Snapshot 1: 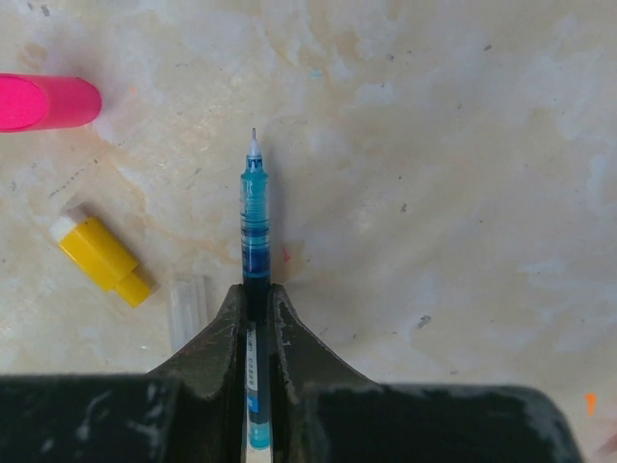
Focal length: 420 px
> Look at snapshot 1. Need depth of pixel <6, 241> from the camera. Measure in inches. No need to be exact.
6
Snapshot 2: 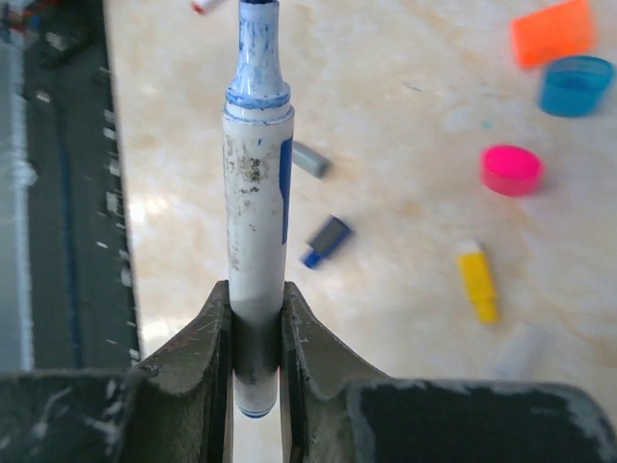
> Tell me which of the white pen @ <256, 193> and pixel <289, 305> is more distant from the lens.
pixel <289, 305>
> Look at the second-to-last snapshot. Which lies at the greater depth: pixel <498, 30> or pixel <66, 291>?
pixel <66, 291>
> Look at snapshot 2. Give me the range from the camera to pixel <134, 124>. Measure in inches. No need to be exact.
13
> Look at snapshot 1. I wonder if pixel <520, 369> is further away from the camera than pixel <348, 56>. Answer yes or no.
Yes
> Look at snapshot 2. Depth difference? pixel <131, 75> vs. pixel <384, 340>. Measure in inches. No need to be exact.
4
